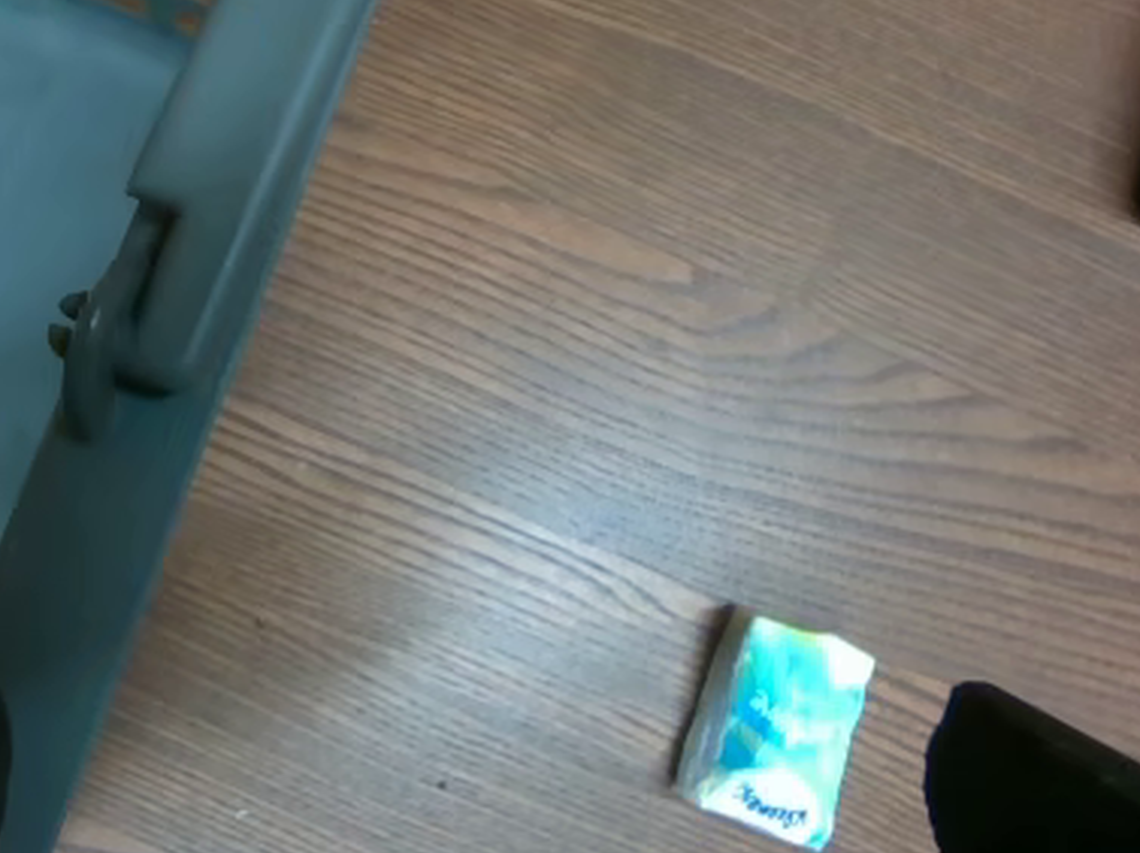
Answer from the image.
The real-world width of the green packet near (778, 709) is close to 5.3cm.
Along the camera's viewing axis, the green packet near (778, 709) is 35.2cm out.
